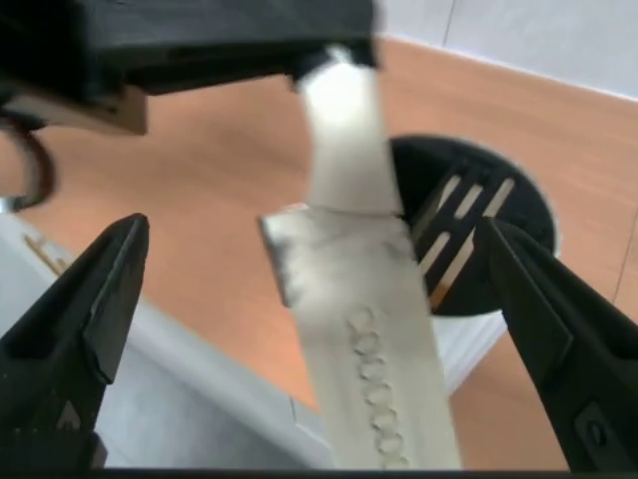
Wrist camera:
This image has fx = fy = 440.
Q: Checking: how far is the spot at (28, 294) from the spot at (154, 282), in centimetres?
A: About 82.0 centimetres
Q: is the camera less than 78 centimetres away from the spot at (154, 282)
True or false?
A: True
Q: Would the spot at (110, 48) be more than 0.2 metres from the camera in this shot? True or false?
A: False
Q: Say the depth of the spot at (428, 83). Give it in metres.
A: About 0.658 metres
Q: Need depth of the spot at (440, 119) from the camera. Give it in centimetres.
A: About 60.6 centimetres
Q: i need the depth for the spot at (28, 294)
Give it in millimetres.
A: About 1045 millimetres
